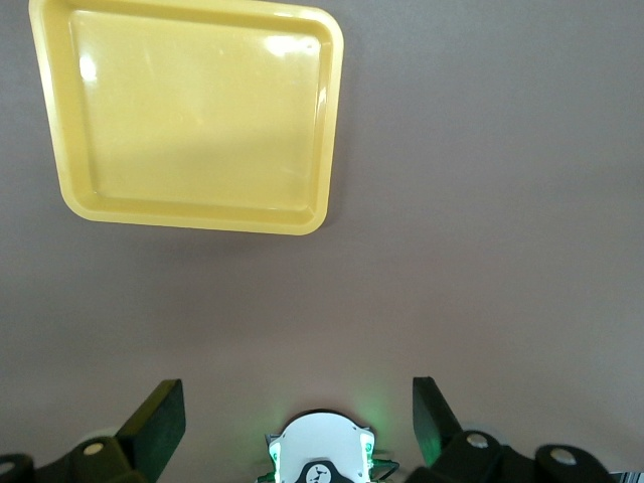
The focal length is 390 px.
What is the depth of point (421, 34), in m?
0.452
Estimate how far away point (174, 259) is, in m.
0.551
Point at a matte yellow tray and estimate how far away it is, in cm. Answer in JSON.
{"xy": [193, 108], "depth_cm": 47.7}
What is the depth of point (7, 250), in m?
0.536
